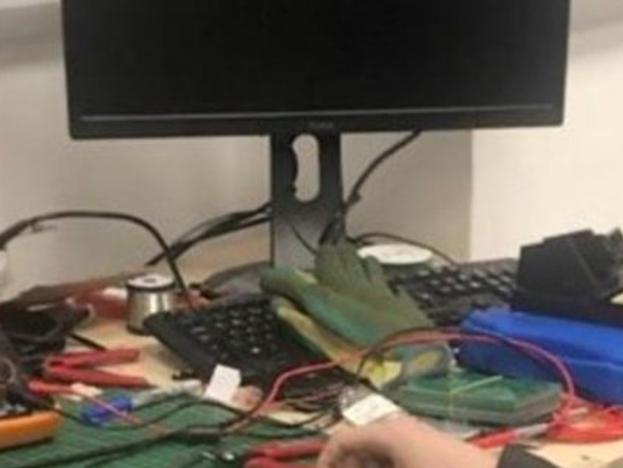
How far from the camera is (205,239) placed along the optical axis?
229cm

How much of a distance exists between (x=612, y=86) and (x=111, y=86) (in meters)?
0.78

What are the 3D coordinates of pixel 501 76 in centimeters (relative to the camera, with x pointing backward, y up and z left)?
(-211, 18, -22)

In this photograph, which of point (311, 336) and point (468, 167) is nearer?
point (311, 336)

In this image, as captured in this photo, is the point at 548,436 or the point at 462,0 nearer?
the point at 548,436

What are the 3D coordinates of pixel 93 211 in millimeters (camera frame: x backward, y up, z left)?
(-2298, 27, 266)

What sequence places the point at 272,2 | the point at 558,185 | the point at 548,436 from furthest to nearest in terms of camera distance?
the point at 558,185, the point at 272,2, the point at 548,436

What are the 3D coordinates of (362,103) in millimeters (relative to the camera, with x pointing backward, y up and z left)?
(-2076, 145, -57)

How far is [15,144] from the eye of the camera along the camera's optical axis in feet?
7.23

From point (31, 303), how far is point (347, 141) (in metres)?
0.53

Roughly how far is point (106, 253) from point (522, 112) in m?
0.57

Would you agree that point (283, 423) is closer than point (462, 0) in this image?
Yes

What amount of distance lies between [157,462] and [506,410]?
0.33 m

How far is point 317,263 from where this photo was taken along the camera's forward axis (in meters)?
2.00

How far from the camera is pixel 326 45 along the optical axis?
205 cm

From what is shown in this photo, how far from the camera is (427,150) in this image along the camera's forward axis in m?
2.32

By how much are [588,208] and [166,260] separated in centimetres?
60

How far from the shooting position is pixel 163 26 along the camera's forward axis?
2.01 m

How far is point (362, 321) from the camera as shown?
187 centimetres

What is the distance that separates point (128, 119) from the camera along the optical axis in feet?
6.63

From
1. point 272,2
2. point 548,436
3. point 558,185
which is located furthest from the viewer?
point 558,185

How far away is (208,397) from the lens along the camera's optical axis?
1786 mm

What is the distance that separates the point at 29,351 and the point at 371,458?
45cm
